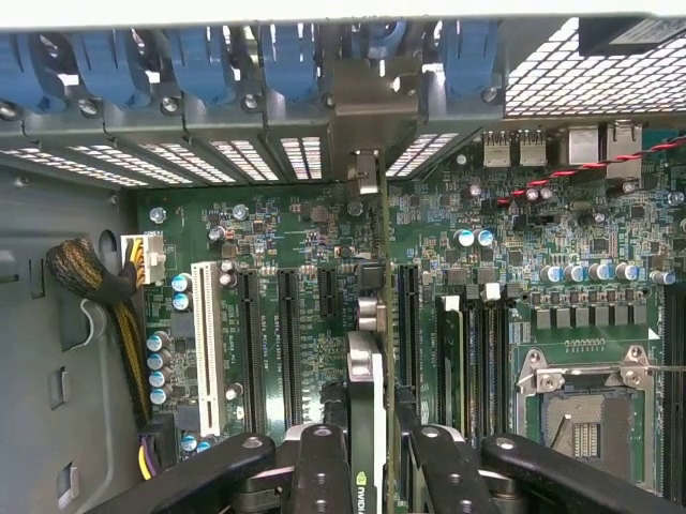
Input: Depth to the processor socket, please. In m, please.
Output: Roughly 0.225 m.
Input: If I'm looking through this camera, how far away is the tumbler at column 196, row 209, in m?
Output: No tumbler in view.
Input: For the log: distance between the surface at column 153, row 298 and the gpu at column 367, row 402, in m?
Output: Roughly 0.135 m.
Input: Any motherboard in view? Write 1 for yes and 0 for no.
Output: 1
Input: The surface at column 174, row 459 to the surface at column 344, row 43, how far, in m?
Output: Roughly 0.206 m.
